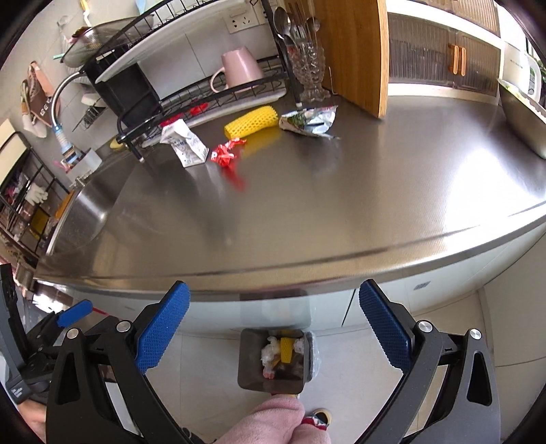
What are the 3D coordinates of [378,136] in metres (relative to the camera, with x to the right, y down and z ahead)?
(0.156, -0.128, 0.260)

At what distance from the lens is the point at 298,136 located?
0.305m

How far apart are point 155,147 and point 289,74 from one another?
14.81 inches

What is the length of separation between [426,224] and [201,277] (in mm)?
242

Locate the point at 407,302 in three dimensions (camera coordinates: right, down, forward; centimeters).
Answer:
(36.4, 20.8, 45.0)

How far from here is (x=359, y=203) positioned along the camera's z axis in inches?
8.23

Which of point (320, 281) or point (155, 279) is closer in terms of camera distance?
point (320, 281)

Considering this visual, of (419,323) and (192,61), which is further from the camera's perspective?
(192,61)

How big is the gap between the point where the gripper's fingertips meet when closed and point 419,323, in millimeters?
89

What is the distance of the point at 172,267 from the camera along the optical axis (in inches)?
9.01

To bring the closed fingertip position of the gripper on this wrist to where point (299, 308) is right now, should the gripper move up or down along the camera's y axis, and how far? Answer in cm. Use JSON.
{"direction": "down", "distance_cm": 11.9}

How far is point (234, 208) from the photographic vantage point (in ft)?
0.828

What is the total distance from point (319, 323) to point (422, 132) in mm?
557

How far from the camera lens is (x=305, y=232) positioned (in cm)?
20.8

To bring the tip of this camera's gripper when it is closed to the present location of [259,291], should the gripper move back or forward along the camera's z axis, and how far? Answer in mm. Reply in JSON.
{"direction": "forward", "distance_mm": 60}

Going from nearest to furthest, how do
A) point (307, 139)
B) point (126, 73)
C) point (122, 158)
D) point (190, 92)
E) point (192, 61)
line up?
point (307, 139) < point (126, 73) < point (192, 61) < point (190, 92) < point (122, 158)

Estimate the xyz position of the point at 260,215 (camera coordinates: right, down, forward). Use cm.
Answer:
(-1.3, -1.0, 23.6)

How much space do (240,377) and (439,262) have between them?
23.43 inches

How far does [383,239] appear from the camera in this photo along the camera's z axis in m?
0.179

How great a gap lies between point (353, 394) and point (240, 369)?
0.533 meters

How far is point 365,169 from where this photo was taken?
0.765 ft

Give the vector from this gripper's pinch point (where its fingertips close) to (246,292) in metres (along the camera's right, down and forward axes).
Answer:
(-0.026, 0.028, 0.062)

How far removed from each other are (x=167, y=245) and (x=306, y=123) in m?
0.237

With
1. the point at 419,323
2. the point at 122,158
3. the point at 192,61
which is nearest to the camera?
the point at 419,323

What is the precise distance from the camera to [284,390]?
0.464 metres

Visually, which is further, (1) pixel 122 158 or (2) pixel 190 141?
(1) pixel 122 158

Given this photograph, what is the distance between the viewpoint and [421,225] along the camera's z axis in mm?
173
